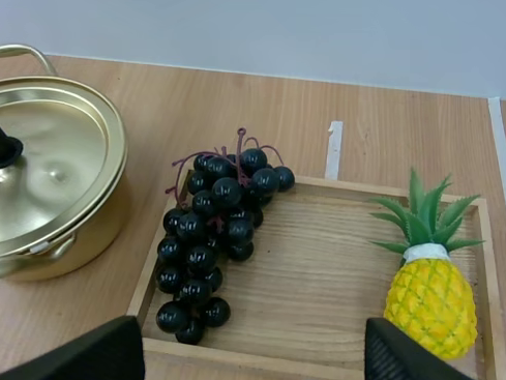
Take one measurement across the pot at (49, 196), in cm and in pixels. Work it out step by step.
Actual size ~ 18.0 cm
Opposite edges: (47, 59), (47, 278)
Size in pixels = 278 - 59 = 219 px
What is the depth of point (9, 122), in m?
0.30
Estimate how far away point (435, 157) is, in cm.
38.4
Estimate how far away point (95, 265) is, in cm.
32.2
